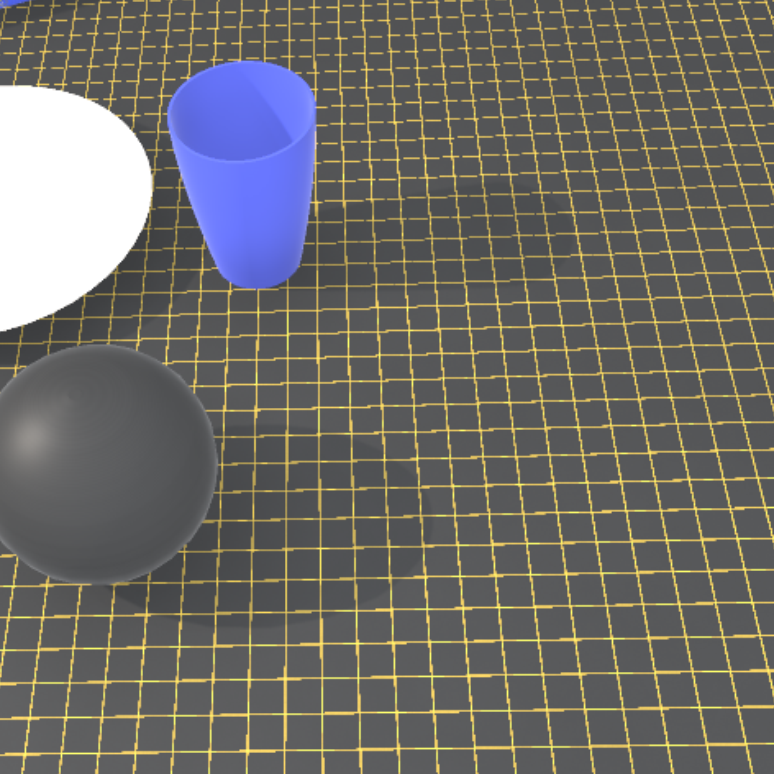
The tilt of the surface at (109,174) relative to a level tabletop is 37°.
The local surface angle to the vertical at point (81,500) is 40°.
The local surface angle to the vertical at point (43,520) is 28°.
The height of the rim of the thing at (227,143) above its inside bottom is 70 millimeters.
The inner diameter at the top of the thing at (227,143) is 48 millimeters.
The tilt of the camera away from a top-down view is 36°.
